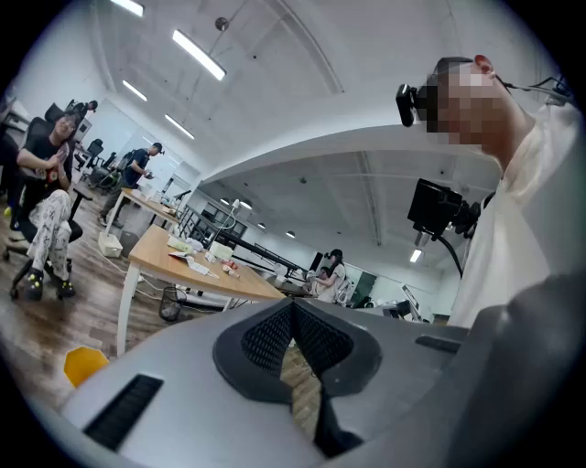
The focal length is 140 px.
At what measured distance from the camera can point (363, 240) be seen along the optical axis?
5413 mm

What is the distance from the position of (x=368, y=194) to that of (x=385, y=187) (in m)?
0.464

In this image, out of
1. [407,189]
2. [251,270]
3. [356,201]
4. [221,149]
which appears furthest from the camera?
[221,149]

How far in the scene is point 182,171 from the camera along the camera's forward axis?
428.3cm

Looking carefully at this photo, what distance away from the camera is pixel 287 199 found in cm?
530.3

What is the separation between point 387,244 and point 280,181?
4786 mm

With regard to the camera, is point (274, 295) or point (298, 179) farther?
point (298, 179)

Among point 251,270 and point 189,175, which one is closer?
point 251,270

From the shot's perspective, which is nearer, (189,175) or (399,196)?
(399,196)

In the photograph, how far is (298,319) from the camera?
0.309 ft

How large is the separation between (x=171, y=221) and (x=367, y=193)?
4028 millimetres

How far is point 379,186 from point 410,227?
6.084 feet

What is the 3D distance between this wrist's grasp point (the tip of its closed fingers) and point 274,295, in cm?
110.2

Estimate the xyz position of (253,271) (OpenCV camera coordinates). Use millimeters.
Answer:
(-483, 519, 1678)

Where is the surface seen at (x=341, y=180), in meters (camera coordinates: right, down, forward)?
(1.237, -1.240, 3.212)

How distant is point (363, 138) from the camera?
2.987 feet

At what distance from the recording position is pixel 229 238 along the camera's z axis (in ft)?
5.270

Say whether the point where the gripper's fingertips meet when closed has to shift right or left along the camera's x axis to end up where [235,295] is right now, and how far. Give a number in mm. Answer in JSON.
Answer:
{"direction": "left", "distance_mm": 348}

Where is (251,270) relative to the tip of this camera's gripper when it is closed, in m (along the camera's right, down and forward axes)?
(-0.509, 0.450, 1.552)

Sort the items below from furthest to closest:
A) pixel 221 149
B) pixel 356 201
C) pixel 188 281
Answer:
1. pixel 221 149
2. pixel 356 201
3. pixel 188 281

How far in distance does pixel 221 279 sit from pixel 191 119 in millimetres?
5683

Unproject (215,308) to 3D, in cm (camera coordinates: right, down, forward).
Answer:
(-100.6, 104.7, 156.1)

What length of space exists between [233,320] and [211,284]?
0.775m

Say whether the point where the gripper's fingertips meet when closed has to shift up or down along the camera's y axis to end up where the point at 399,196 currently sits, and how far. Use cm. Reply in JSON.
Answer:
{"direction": "up", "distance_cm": 84.8}

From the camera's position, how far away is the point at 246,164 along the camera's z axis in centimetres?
218.7

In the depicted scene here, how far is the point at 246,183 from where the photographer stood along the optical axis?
5.317 m

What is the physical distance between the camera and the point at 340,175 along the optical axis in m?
3.075
